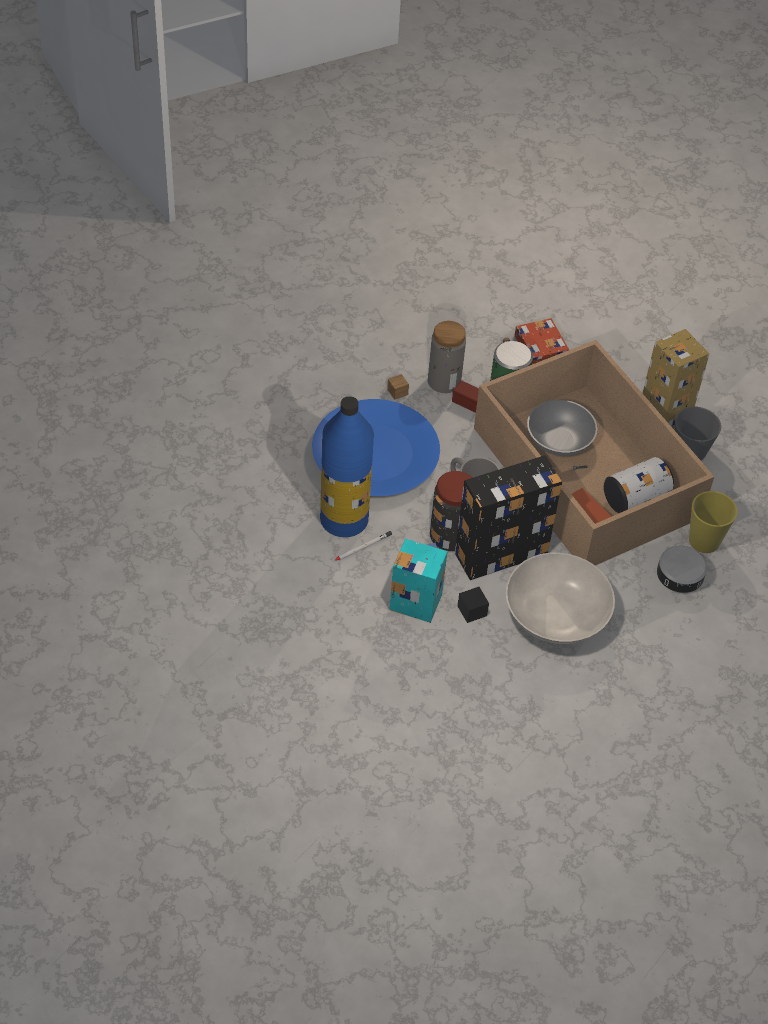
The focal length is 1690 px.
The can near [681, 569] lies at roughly 2.99 m from the camera.
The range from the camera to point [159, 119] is 3.34 m.
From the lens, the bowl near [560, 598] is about 2.97 m away.
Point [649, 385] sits 3.17 m from the camera.
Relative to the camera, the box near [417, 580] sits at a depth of 2.85 m.
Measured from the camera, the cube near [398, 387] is 3.23 m away.
